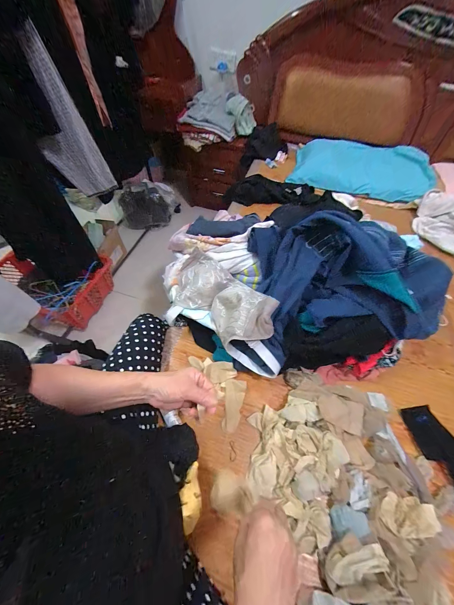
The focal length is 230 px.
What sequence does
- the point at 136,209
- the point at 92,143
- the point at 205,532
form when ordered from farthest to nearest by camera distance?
the point at 136,209, the point at 92,143, the point at 205,532

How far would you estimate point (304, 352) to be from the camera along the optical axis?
0.576m

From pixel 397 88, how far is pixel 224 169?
1065mm

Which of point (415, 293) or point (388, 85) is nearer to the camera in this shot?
point (415, 293)

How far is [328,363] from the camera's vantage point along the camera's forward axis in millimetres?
622

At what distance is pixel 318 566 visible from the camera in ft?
1.402

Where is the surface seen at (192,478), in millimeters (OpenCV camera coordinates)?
(-69, 349, 451)

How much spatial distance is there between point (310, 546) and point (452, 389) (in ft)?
1.830

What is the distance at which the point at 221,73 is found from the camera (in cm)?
139.4

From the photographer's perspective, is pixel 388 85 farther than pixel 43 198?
Yes

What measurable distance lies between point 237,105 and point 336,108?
0.607 m

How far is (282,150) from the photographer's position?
1.324 meters

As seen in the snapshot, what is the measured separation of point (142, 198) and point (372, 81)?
1.471m

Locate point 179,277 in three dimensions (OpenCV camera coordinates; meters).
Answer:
(-0.140, -0.075, 0.665)

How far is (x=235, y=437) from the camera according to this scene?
54.6 centimetres

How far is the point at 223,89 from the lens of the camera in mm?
1324

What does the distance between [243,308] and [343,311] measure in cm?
23.2

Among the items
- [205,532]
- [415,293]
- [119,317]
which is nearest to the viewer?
[205,532]

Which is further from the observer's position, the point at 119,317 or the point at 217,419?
the point at 119,317

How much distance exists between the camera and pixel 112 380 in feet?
1.227

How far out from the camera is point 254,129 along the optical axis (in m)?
1.331

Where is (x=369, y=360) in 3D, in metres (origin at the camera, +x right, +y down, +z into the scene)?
(0.371, 0.152, 0.594)

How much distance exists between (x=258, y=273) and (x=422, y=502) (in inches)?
23.79
